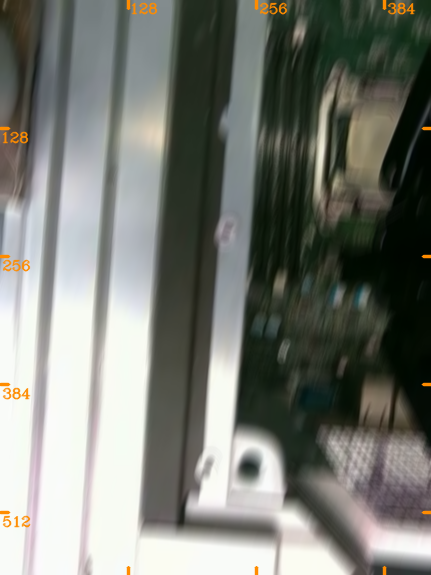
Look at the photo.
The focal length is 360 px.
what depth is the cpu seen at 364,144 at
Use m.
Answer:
0.213 m
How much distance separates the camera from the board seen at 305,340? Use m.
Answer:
0.222 m
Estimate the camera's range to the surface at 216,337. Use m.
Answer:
0.075 m
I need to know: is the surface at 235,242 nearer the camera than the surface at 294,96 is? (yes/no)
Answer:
yes
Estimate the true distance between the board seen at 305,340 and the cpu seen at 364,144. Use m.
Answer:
0.124 m
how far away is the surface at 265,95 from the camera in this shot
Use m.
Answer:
0.220 m
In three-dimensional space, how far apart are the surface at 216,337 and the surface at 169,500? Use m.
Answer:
0.036 m
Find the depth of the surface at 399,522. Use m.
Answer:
0.093 m
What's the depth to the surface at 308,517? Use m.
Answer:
0.080 m
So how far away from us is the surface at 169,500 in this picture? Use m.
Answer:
0.075 m
